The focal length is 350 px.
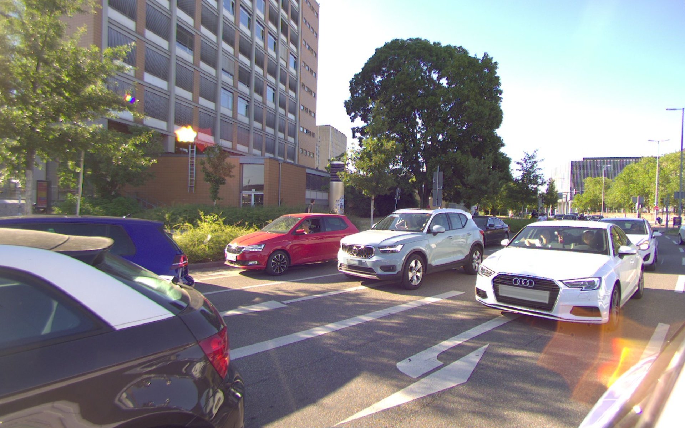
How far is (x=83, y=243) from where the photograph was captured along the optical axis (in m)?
1.72

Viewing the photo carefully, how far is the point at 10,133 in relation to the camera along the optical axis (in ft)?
24.7

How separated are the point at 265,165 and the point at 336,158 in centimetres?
543

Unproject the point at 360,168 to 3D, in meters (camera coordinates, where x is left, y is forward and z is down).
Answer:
(-0.99, 15.59, -1.75)

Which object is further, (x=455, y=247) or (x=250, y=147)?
(x=250, y=147)

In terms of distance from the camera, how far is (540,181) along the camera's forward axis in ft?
106

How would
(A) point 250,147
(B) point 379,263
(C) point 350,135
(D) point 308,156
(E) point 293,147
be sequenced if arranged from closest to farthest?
(B) point 379,263 → (C) point 350,135 → (A) point 250,147 → (E) point 293,147 → (D) point 308,156

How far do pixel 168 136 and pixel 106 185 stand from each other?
867 centimetres

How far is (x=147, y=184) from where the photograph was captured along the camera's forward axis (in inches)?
1162

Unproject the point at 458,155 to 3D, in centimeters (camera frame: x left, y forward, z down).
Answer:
(-1029, 3019, -444)

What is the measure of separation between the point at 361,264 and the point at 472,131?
28.8m

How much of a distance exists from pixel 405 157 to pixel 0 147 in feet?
99.5

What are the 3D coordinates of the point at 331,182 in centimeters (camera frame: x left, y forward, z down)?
(42, 2260, -171)

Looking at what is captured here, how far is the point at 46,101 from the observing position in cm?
787

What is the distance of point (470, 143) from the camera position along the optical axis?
32.1 metres

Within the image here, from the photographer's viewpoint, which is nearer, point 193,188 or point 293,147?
point 193,188

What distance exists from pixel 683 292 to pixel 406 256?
5.31m

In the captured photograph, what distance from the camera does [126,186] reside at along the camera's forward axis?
1182 inches

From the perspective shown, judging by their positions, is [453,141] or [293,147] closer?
[453,141]

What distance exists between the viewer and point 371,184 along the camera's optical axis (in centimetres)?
1525

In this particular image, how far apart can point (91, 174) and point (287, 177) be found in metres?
14.0

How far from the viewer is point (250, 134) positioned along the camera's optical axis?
45.9 m

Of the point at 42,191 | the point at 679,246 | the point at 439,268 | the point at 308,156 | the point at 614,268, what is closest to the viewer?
the point at 614,268
